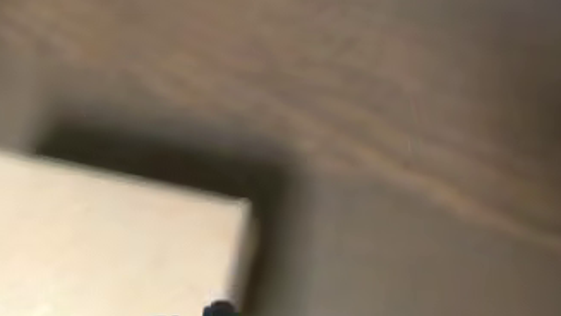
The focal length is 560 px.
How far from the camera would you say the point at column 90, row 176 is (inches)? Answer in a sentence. Looking through the camera, the point at column 90, row 176 is about 12.6 in away.
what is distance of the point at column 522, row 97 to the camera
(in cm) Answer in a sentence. From the viewpoint of this photo, the point at column 522, row 97 is 43.9 cm away.
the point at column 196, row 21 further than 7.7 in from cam yes
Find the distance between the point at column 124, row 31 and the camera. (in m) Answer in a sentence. The point at column 124, row 31 sits 0.444 m from the camera.
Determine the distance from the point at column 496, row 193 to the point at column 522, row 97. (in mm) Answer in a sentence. As the crow flies, the point at column 496, row 193 to the point at column 522, row 97 is 74 mm.
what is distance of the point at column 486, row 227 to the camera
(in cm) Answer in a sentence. The point at column 486, row 227 has a depth from the camera of 42.1 cm.
